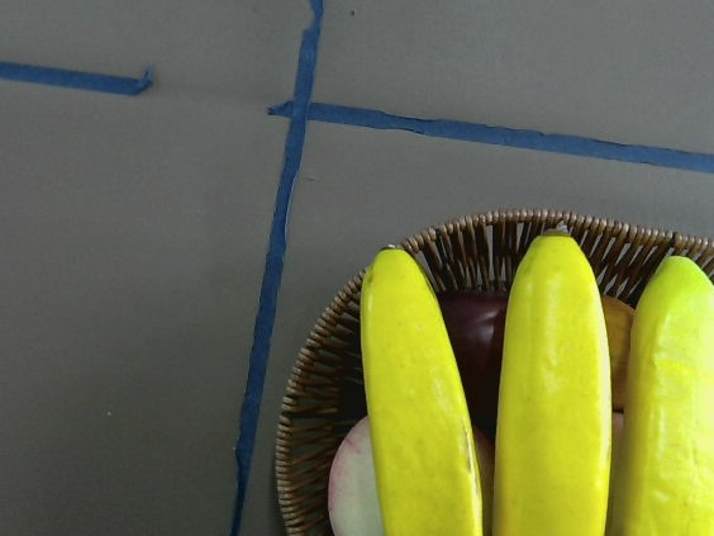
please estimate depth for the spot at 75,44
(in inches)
around 13.2 inches
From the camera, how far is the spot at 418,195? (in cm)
around 32.1 centimetres
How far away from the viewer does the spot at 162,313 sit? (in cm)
around 32.7 centimetres
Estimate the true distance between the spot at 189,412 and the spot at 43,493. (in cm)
around 9.4 centimetres
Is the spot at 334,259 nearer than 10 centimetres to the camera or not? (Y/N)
N
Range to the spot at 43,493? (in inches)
around 12.9 inches
